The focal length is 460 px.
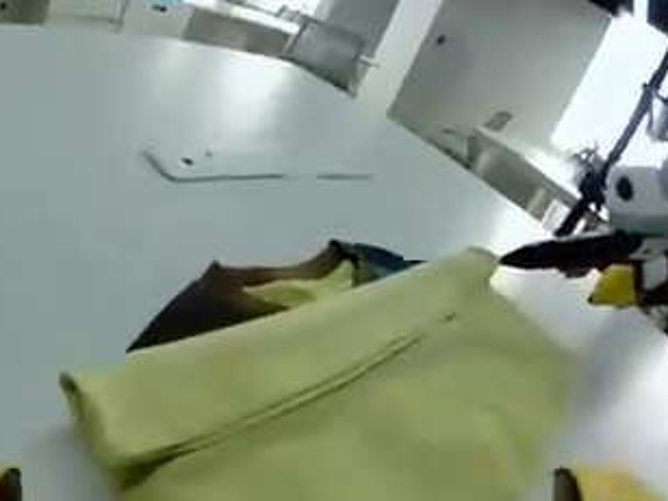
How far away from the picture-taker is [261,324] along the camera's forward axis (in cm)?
21.5

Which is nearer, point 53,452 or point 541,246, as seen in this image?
point 53,452

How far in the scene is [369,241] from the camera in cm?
40.2

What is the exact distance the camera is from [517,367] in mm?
326

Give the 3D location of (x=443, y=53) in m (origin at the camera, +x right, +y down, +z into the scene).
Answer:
(1.335, -2.339, 4.987)

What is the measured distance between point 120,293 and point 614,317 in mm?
675

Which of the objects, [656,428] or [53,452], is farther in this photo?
[656,428]

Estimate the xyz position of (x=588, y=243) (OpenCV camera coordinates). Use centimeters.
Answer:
(25.3, -1.0, 40.3)

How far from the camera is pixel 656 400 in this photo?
0.437m

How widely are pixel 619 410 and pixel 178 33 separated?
2522 millimetres

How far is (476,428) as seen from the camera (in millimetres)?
241

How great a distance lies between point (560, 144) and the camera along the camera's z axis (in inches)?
176.49

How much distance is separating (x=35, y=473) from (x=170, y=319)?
102mm

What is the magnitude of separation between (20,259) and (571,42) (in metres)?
5.464

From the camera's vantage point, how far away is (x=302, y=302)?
0.267 m

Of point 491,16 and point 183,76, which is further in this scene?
point 491,16

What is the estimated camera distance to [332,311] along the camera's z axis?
251mm

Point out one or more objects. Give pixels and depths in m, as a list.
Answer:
- yellow garment (330,447): 0.186 m
